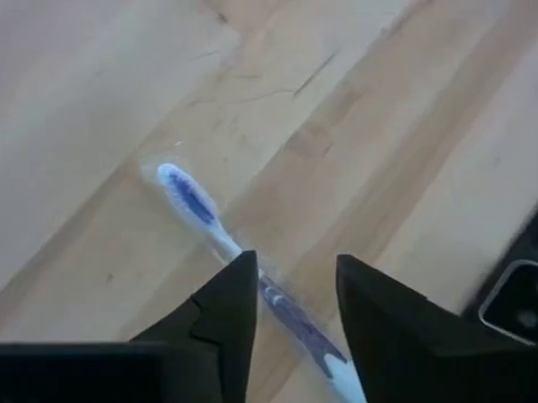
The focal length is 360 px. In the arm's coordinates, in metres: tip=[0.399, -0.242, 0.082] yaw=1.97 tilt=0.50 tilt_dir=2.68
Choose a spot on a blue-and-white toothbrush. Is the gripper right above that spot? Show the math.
Blue-and-white toothbrush: at (192, 203)
Where the gripper would land: (235, 242)
Error right in the image ≈ -0.020 m
Error up in the image ≈ 0.018 m
Image right, in the arm's axes = (cos(yaw), sin(yaw)) = (cos(1.97), sin(1.97)) = (-0.389, 0.921)
Image up, in the arm's axes = (-sin(yaw), cos(yaw)) = (-0.921, -0.389)
Move = error right · image right + error up · image up = -0.020 · (-0.389, 0.921) + 0.018 · (-0.921, -0.389) = (-0.009, -0.025) m
Goal = tip + move = (0.399, -0.242) + (-0.009, -0.025) = (0.390, -0.267) m
Distance to move = √((-0.009)² + (-0.025)²) = 0.027 m
Lined up (within 0.02 m)? 0.027 ≥ 0.02, so no
